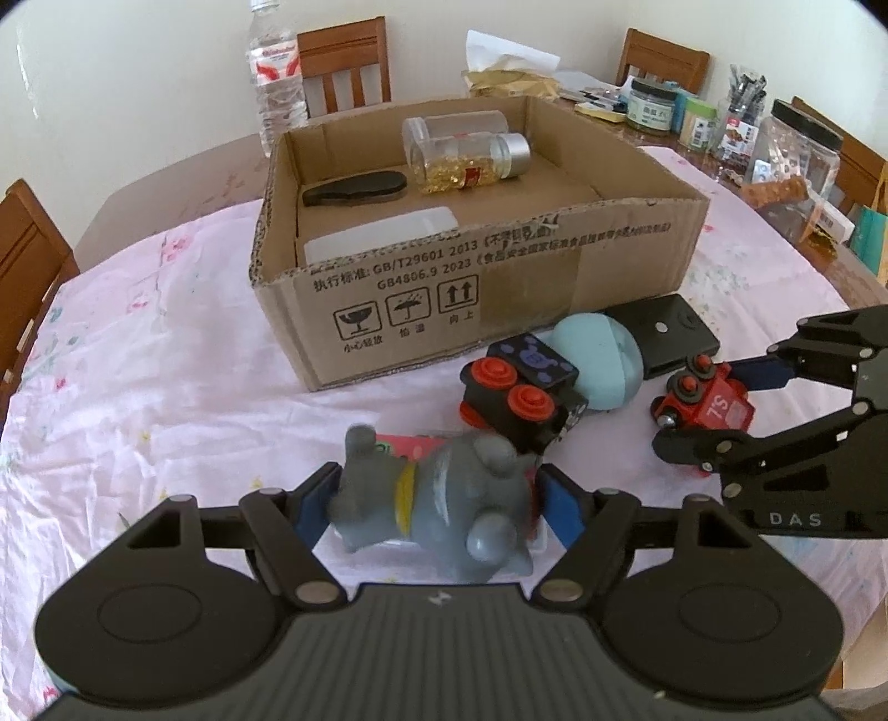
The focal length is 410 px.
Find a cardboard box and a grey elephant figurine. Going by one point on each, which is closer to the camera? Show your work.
Cardboard box: pixel (596, 229), depth ≈ 18.2 cm
Grey elephant figurine: pixel (464, 502), depth ≈ 11.7 cm
Compare the depths: 11.7 < 18.2
Closer: grey elephant figurine
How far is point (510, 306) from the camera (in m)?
0.206
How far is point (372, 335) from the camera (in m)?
0.192
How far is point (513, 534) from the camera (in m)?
0.114
